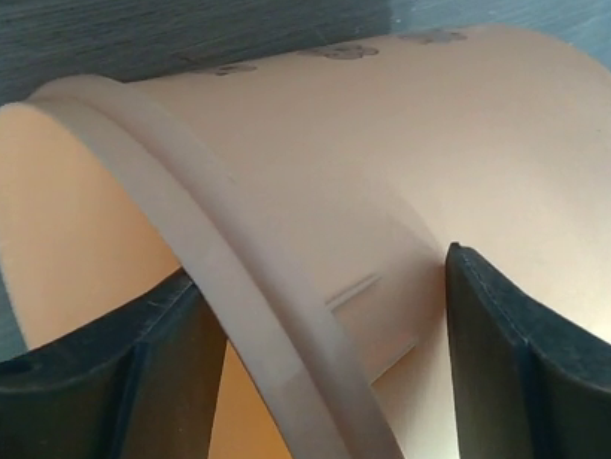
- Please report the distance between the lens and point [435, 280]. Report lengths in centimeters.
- 14.2 cm
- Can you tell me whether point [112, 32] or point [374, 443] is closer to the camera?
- point [374, 443]
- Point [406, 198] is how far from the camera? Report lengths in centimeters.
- 14.5 cm
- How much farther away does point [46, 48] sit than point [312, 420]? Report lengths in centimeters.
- 12.2 cm
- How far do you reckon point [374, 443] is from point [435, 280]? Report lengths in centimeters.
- 4.6 cm
